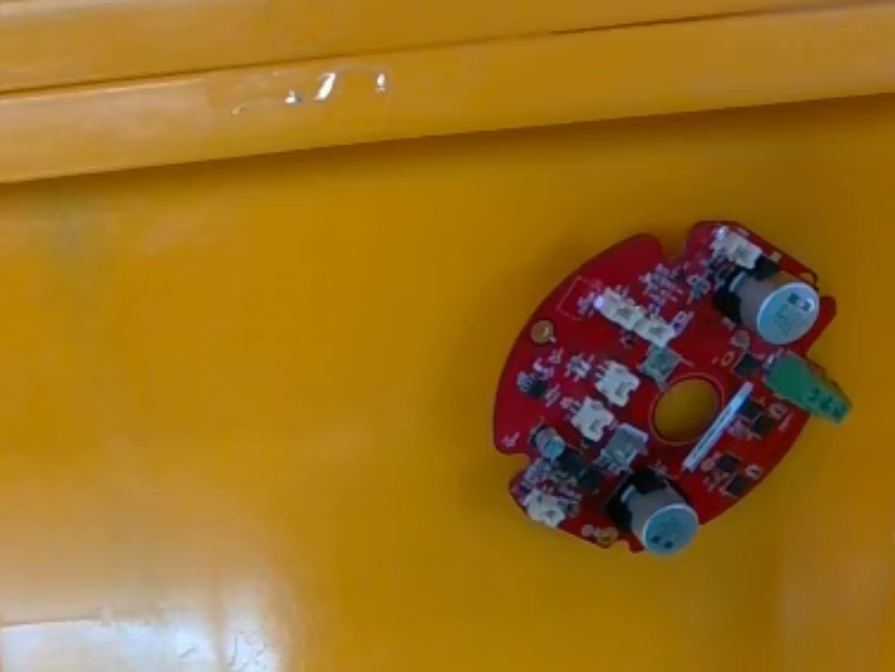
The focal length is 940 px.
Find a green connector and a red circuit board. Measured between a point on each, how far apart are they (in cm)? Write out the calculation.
Green connector: pixel (789, 376), depth ≈ 23.9 cm
Red circuit board: pixel (559, 366), depth ≈ 23.4 cm
Difference across the image ≈ 6.1 cm
Depth difference = 23.9 − 23.4 = 0.5 cm
Distance = √(difference across the image² + depth difference²) = √(6.1² + 0.5²) = 6.1 cm
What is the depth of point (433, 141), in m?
0.227
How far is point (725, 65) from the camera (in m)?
0.160
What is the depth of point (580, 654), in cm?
28.6
